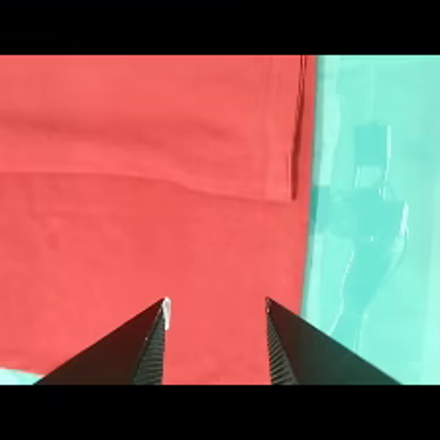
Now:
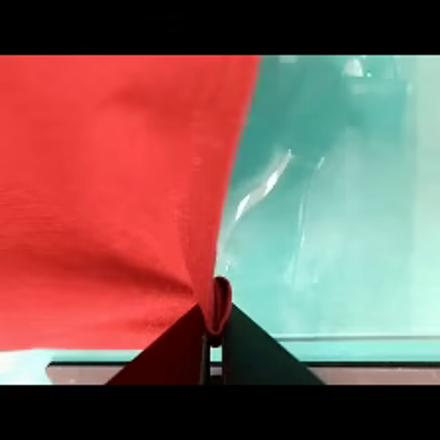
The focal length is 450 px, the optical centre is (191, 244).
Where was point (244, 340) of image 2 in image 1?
on the gripper
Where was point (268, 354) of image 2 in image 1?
on the gripper
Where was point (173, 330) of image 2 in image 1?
on the gripper
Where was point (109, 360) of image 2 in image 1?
out of view
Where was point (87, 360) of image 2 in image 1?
out of view
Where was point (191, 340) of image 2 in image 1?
on the gripper
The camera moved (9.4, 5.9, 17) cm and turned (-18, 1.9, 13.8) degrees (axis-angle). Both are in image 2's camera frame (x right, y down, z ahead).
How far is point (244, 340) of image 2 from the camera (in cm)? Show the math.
In image 1: it moves with the camera, so can't triangulate
Depth ≈ 12.7 cm
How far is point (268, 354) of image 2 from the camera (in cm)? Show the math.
In image 1: it moves with the camera, so can't triangulate
Depth ≈ 11.8 cm
